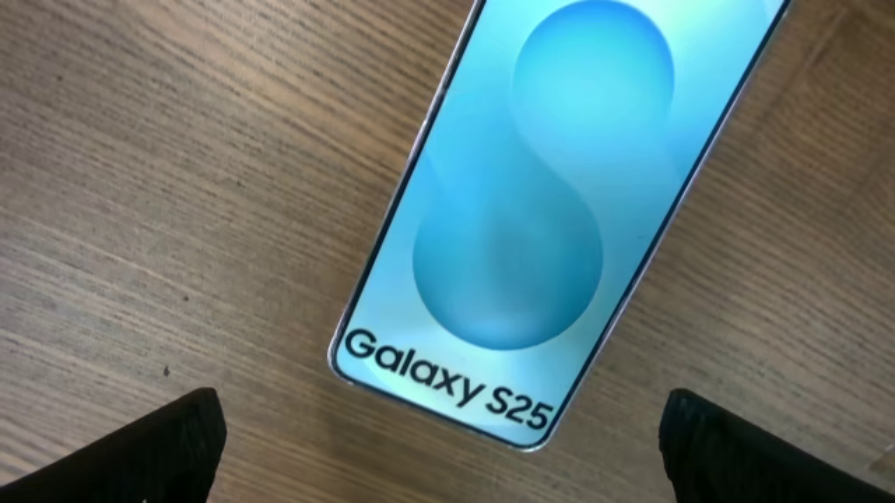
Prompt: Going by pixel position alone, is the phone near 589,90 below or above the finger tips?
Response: Above

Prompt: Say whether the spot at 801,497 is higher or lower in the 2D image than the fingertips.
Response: Lower

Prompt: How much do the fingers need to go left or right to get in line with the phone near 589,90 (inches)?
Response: Right: 1.4 inches

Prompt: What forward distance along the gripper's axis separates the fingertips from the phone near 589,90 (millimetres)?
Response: 50 millimetres

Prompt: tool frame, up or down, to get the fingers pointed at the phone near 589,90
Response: Up

